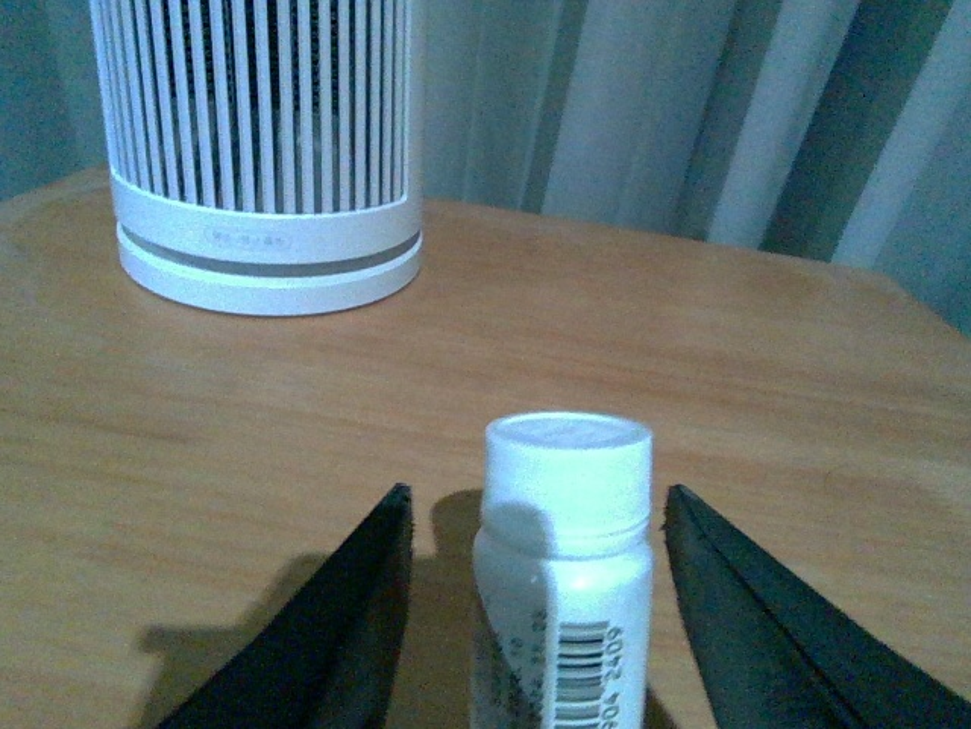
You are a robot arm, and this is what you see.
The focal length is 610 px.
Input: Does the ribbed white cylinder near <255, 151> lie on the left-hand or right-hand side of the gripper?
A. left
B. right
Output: A
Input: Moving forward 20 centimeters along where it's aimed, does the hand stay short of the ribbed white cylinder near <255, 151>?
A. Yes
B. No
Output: B
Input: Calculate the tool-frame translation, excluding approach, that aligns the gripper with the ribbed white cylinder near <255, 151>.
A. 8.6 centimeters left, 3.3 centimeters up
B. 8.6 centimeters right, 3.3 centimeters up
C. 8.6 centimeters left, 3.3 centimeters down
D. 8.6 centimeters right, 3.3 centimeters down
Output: A
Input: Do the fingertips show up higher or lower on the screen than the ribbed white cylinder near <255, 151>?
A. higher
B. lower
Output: B
